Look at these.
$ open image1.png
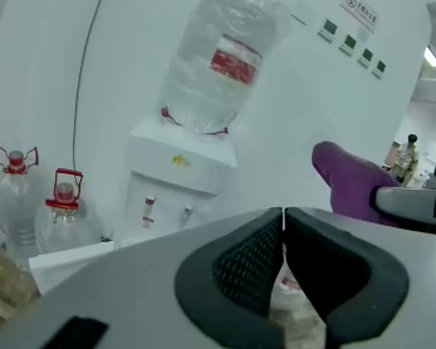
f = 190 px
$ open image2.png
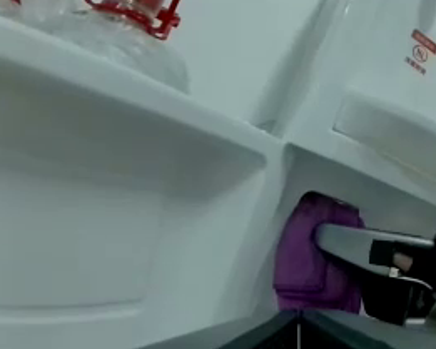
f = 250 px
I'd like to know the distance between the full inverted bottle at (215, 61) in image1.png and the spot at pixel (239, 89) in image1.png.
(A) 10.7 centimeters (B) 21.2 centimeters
A
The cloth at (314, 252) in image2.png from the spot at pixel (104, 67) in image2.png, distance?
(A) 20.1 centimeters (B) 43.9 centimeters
A
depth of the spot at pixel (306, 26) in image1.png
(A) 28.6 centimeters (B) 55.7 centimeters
B
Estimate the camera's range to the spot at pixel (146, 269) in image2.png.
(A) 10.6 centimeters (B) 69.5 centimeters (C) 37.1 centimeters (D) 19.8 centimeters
D
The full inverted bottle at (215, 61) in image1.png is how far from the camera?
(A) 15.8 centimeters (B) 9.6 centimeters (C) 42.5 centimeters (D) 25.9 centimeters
C
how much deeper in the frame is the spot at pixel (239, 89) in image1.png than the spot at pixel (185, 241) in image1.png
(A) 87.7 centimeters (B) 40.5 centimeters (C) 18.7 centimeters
B
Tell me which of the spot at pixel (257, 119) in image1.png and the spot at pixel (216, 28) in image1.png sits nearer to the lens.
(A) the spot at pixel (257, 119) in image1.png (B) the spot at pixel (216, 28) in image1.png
B
